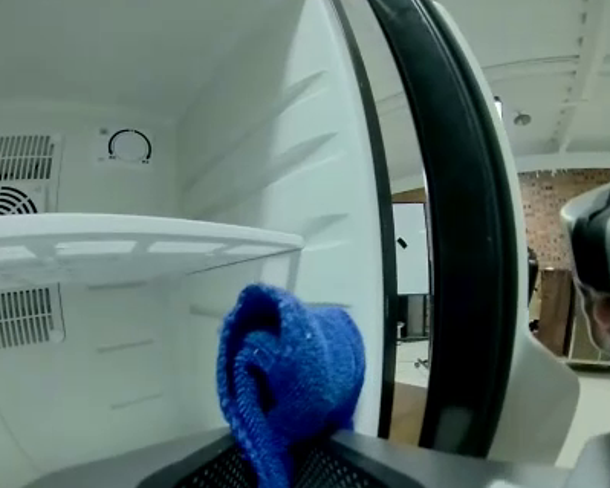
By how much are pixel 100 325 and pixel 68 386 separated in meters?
0.068

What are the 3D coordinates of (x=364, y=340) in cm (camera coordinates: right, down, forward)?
(2.7, 4.1, 9.5)

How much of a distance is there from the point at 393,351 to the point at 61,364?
263 millimetres

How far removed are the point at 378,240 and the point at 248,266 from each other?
8.1 cm

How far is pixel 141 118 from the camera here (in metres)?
0.218

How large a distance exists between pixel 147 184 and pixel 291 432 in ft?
0.846

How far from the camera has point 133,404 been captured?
15.2 centimetres

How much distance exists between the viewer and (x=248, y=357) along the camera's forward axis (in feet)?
0.270

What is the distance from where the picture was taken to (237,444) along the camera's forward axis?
0.226ft

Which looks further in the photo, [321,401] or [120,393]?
[120,393]

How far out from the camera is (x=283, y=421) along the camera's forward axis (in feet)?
0.237

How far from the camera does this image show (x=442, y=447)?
0.241 ft

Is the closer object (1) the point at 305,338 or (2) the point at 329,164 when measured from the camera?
(1) the point at 305,338

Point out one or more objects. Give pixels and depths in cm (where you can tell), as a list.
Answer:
- white shelf [29, 254]
- blue cloth [283, 367]: 7.6 cm

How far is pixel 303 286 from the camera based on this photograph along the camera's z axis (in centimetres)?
11.6

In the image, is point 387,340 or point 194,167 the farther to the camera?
point 194,167

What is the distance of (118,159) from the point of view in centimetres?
19.6

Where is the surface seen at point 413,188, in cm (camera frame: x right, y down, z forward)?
(174.6, -93.7, 376.0)
